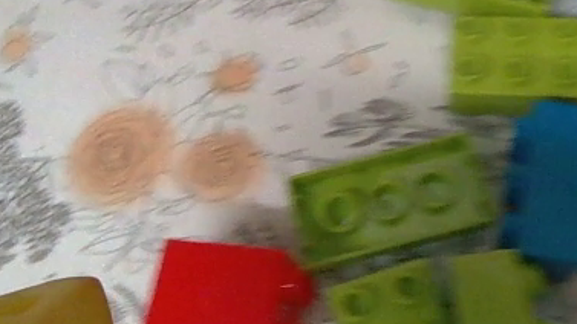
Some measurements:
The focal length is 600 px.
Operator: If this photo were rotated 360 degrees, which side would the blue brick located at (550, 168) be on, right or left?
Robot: Right.
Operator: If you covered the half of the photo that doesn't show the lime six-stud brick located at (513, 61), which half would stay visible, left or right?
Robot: Right.
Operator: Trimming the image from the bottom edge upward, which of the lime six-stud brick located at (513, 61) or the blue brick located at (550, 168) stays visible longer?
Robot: The lime six-stud brick.
